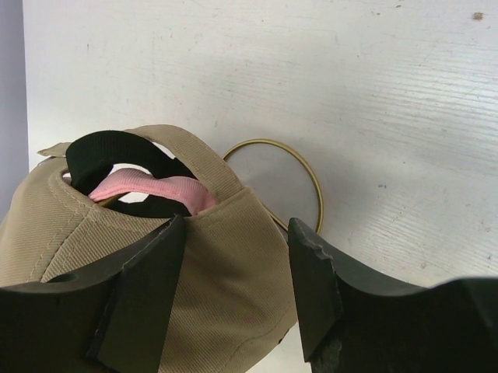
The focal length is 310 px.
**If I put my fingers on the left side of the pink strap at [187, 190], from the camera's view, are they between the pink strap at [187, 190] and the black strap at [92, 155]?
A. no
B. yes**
B

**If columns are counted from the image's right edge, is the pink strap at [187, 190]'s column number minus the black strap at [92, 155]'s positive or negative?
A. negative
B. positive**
A

